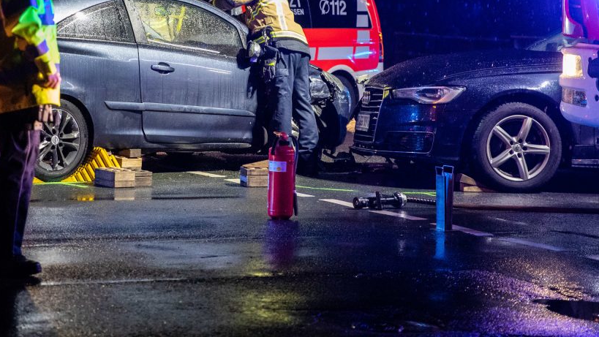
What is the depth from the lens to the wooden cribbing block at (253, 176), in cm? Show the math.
Opposite edges: (239, 176), (268, 176)
Actual size parallel to the image plane ≈ 23.5 cm
Apparent size = 268 − 239 = 29 px
Focal length ≈ 1100 px
Distance from the camera = focal length × actual size / apparent size = 1100 × 23.5 / 29 = 891.4 cm
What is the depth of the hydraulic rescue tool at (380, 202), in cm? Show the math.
Opposite edges: (352, 200), (407, 200)
Actual size parallel to the image plane ≈ 39.4 cm
Apparent size = 407 − 352 = 55 px
Distance from the camera = focal length × actual size / apparent size = 1100 × 39.4 / 55 = 788.0 cm
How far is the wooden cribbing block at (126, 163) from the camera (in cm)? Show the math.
Opposite edges: (115, 157), (142, 158)
Actual size parallel to the image plane ≈ 22.0 cm
Apparent size = √((142 − 115)² + (158 − 157)²) = 27 px
Distance from the camera = focal length × actual size / apparent size = 1100 × 22.0 / 27 = 896.3 cm
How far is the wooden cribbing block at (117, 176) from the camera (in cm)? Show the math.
Opposite edges: (94, 177), (135, 179)
Actual size parallel to the image plane ≈ 31.8 cm
Apparent size = √((135 − 94)² + (179 − 177)²) = 41 px
Distance from the camera = focal length × actual size / apparent size = 1100 × 31.8 / 41 = 853.2 cm
